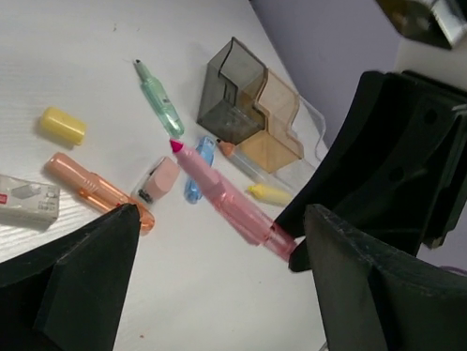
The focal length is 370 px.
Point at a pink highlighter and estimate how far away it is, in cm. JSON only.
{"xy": [246, 217], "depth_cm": 18.6}
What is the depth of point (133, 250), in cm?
14.5
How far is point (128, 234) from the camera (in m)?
0.138
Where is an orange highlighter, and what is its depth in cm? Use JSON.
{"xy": [92, 188], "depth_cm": 34.6}
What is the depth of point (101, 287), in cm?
11.1
